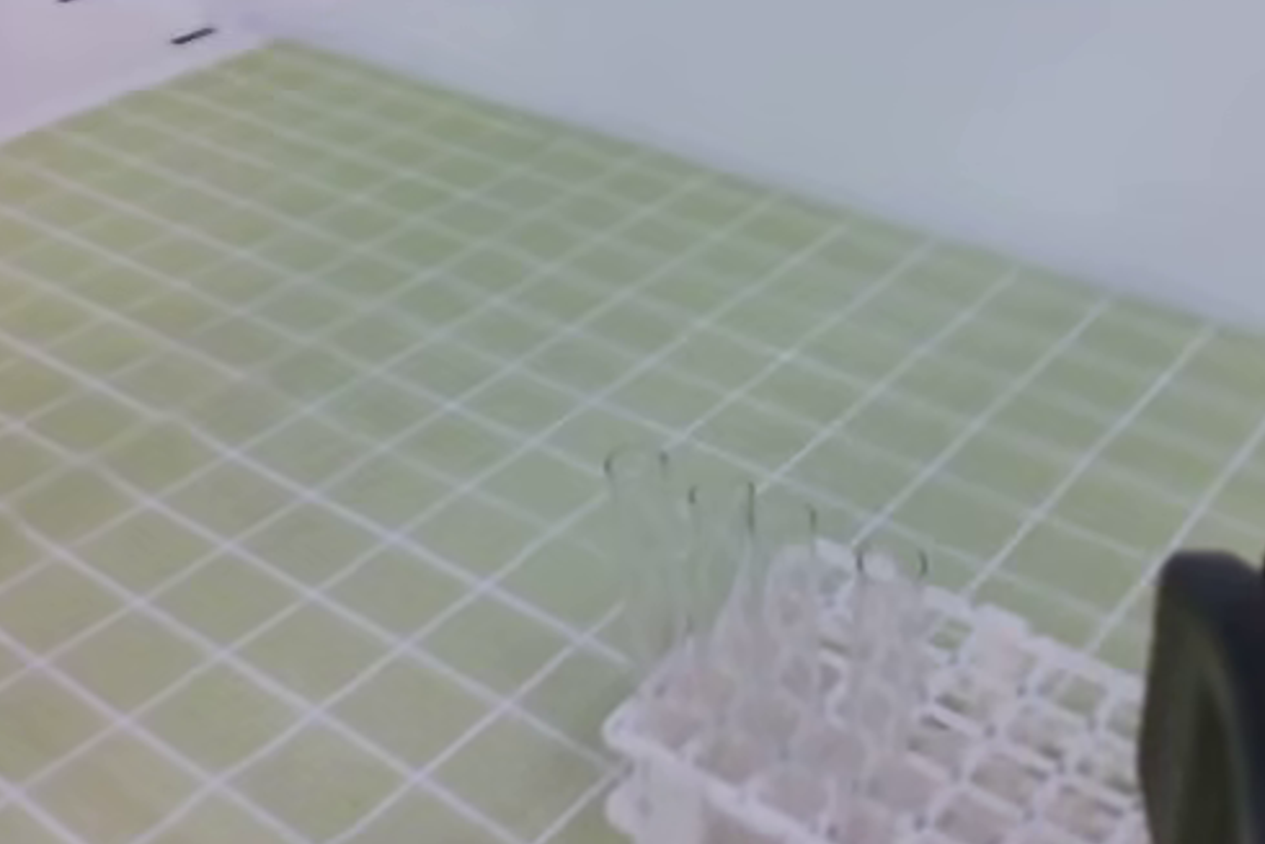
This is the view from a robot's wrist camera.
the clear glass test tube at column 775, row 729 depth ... 42.0 cm.
